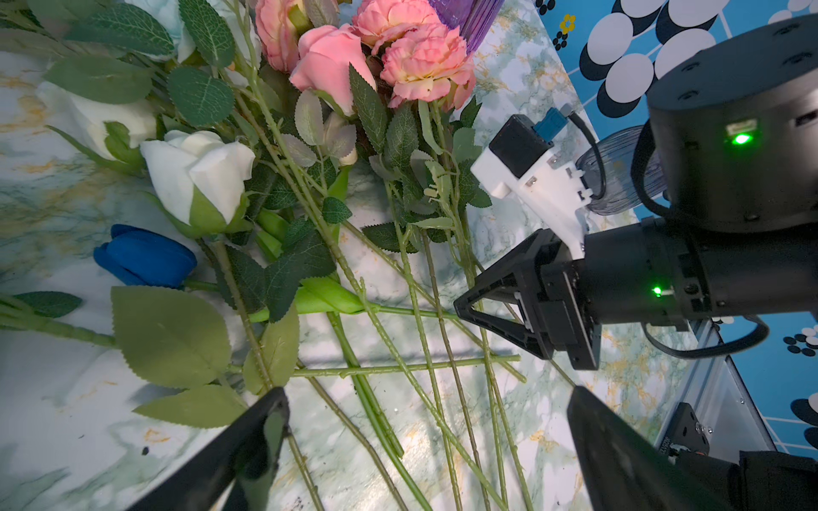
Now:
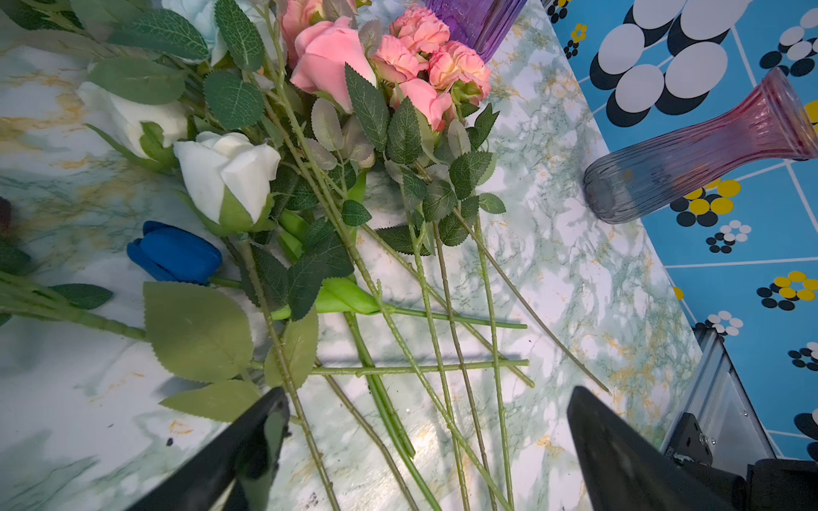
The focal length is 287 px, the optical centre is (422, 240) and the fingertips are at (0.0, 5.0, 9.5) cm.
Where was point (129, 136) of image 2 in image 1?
[93, 138]
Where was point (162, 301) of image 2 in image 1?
[130, 306]
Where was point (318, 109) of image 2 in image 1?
[301, 105]
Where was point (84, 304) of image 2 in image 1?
[50, 312]
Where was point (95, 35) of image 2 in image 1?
[52, 32]
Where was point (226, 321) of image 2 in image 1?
[202, 325]
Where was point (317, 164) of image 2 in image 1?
[294, 161]
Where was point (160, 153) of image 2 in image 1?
[127, 154]
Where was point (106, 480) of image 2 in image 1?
[78, 493]
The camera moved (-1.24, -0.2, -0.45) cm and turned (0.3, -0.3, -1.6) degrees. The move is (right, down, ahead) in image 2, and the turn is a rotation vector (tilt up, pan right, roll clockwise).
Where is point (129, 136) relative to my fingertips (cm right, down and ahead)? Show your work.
In image 1: (93, 138)
Lens distortion: small
Corrected for the turn = (93, 138) rotated by (-0.3, 0.3, 1.6) degrees = (100, 131)
Shift in x = 100 − 129 = -29 px
Pixels from centre = 100 − 422 = -322 px
Depth = (focal length × move right − pixels from centre × move ahead) ÷ shift = (287 × (-1.24) − (-322) × (-0.45)) ÷ (-29) = (-355.88 − 144.9) ÷ (-29) = -500.78 ÷ (-29) = 17.3 cm
Right of the camera ≈ -17.8 cm
Down from the camera ≈ -5.8 cm
Offset = (right, down, depth) − fingertips = (-17.8, -5.8, 17.3) − (0.0, 5.0, 9.5) = (-17.8, -10.8, 7.8) cm
Between the fingers? no
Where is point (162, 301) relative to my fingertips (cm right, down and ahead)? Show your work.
In image 1: (130, 306)
Lens distortion: small
Corrected for the turn = (130, 306) rotated by (-0.3, 0.3, 1.6) degrees = (131, 299)
Shift in x = 131 − 162 = -31 px
Pixels from centre = 131 − 422 = -291 px
Depth = (focal length × move right − pixels from centre × move ahead) ÷ shift = (287 × (-1.24) − (-291) × (-0.45)) ÷ (-31) = (-355.88 − 130.95) ÷ (-31) = -486.83 ÷ (-31) = 15.7 cm
Right of the camera ≈ -14.3 cm
Down from the camera ≈ 3.2 cm
Offset = (right, down, depth) − fingertips = (-14.3, 3.2, 15.7) − (0.0, 5.0, 9.5) = (-14.3, -1.8, 6.2) cm
Between the fingers? no
